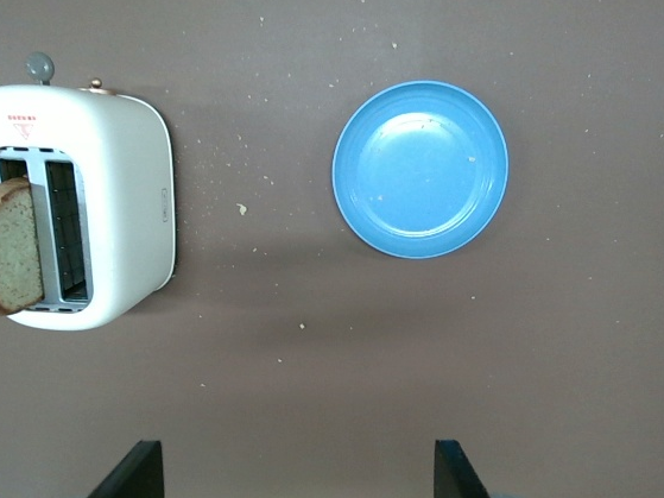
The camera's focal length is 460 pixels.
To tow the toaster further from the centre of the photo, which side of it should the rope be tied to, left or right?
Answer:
Left
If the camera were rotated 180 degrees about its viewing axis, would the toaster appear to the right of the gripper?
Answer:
Yes
